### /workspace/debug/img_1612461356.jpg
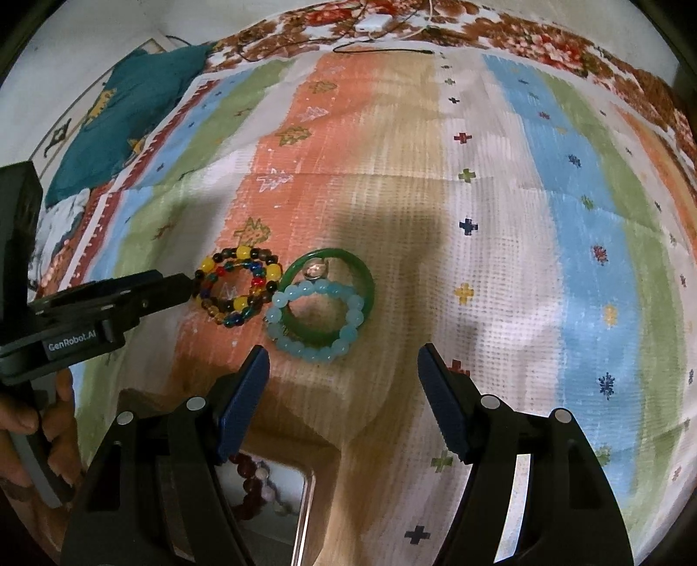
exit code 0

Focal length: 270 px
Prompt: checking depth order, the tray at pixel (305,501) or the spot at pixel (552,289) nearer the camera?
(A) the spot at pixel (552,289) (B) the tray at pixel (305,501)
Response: B

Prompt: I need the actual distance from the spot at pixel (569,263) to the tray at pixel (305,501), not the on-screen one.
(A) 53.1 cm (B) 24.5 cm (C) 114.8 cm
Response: B

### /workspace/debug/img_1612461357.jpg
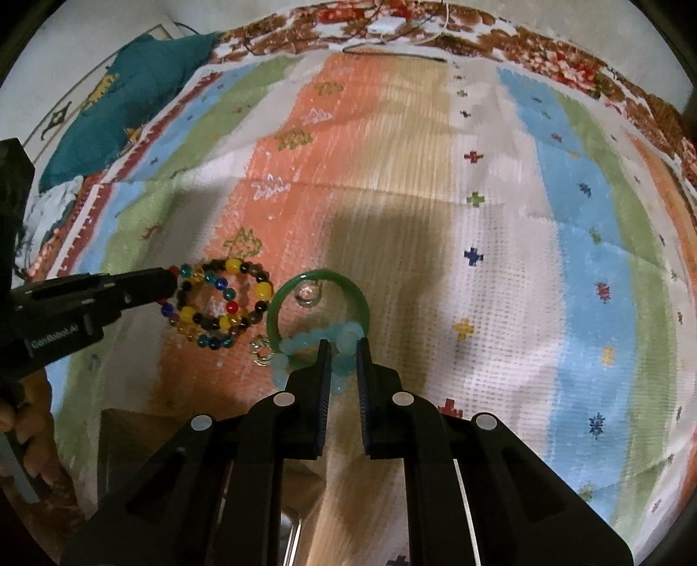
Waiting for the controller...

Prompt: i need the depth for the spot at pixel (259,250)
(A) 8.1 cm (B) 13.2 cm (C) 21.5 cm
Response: C

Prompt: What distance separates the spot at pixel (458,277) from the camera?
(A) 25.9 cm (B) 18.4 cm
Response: B

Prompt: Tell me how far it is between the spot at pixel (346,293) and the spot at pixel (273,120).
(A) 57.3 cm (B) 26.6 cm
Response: B

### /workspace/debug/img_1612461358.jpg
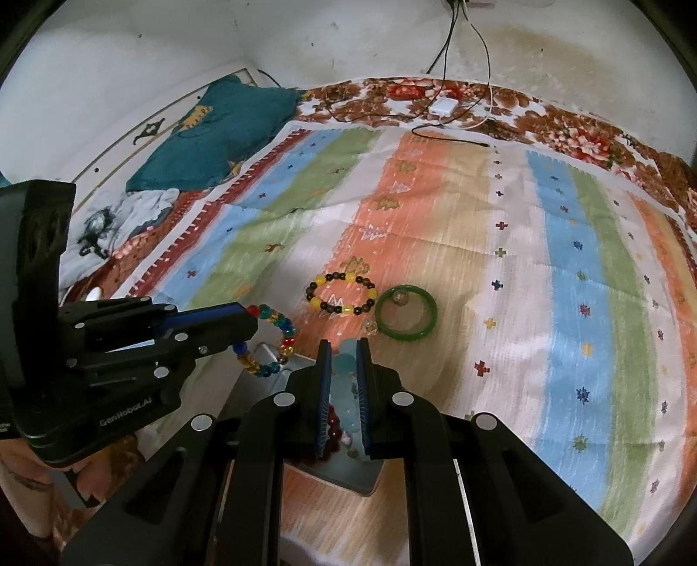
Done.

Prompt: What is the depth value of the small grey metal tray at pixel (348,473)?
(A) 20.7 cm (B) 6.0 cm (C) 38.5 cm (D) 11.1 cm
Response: A

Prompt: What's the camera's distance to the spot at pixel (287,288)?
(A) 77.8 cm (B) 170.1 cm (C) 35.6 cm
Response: C

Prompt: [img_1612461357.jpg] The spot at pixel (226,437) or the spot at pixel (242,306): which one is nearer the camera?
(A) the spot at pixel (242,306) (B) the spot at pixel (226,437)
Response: B

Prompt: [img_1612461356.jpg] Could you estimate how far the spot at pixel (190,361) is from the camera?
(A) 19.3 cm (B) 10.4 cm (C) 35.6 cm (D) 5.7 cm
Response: A

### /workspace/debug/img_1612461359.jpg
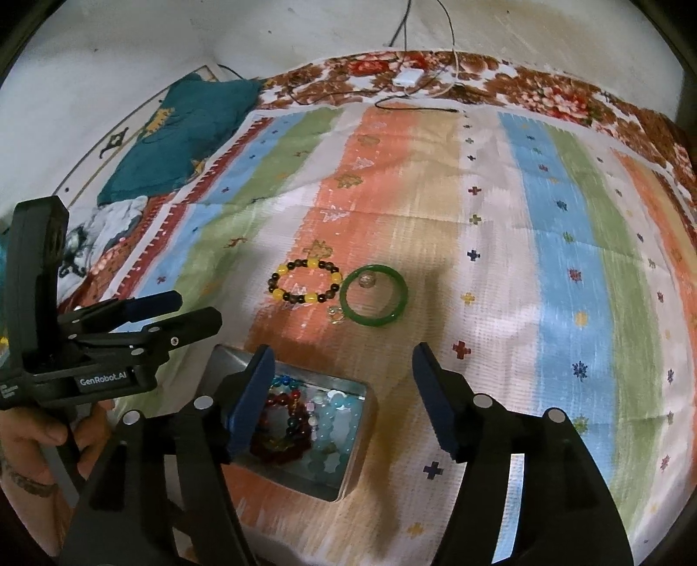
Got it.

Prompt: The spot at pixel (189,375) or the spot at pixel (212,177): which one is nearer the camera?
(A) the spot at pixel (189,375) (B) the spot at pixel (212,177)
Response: A

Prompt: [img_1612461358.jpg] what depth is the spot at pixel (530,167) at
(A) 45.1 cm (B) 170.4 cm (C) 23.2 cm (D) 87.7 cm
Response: A

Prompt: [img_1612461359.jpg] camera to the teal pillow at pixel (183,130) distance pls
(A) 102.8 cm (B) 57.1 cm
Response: B

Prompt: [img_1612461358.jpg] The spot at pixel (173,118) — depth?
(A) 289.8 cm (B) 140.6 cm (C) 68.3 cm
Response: C

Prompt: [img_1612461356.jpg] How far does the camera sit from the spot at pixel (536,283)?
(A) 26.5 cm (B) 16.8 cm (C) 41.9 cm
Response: B

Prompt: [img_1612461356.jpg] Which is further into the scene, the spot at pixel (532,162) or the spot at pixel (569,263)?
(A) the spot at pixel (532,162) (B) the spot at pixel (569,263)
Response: A

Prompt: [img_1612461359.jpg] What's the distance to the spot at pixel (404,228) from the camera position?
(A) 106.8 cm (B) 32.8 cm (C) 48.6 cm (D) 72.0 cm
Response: B

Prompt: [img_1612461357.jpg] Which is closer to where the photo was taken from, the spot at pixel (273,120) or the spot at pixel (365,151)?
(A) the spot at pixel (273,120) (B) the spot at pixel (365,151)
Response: B

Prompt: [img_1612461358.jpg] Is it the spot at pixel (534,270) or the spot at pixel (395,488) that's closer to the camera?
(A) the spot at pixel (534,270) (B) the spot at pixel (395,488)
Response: B

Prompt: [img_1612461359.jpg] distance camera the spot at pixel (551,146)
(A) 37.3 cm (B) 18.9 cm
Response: A

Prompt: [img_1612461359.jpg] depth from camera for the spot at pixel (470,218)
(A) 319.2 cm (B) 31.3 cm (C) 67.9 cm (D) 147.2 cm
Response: B

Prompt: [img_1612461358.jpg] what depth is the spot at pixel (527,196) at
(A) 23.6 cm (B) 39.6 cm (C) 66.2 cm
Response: B

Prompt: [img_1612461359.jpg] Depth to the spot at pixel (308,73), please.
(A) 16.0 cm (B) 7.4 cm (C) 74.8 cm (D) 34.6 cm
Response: C

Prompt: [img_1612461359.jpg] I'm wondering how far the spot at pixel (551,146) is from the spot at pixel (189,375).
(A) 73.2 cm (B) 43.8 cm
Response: A

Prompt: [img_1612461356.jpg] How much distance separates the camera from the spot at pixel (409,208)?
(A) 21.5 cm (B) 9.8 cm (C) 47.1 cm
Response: A

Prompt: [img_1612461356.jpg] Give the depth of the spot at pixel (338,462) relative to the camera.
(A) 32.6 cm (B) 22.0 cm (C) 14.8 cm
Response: C

